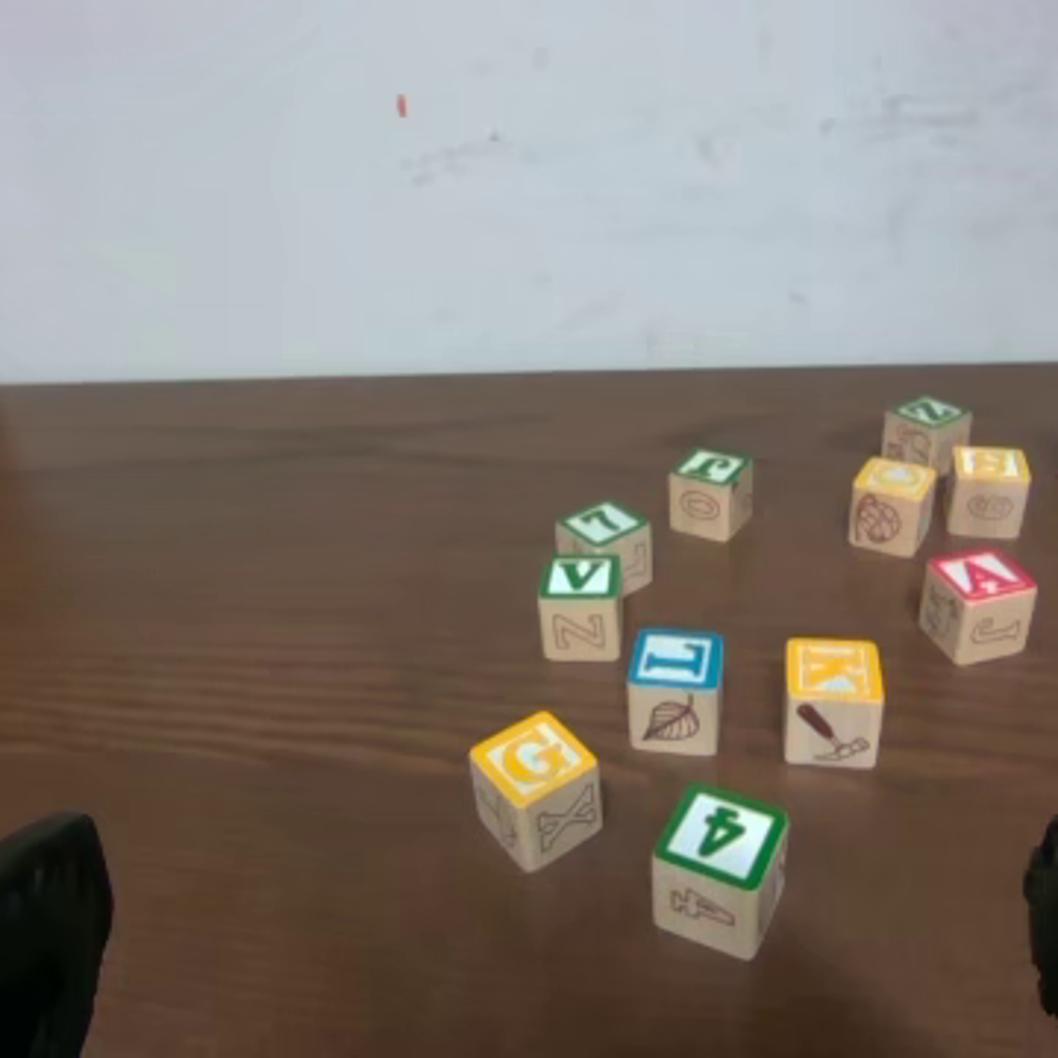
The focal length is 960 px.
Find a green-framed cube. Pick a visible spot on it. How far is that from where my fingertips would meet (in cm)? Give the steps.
Where the fingertips would meet: at (550, 868), depth: about 9.5 cm
Green-framed cube: at (721, 865), depth: about 25.4 cm
Forward = object depth - fingertip depth = 25.4 - 9.5 = 15.9 cm
Right of the fingertips: about 4.4 cm
Down from the fingertips: about 5.6 cm
Distance = sqrt(forward^2 + right^2 + down^2) = sqrt(15.9^2 + 4.4^2 + 5.6^2) = 17.4 cm
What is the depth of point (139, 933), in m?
0.286
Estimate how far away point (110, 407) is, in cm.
64.5
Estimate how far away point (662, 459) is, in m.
0.512
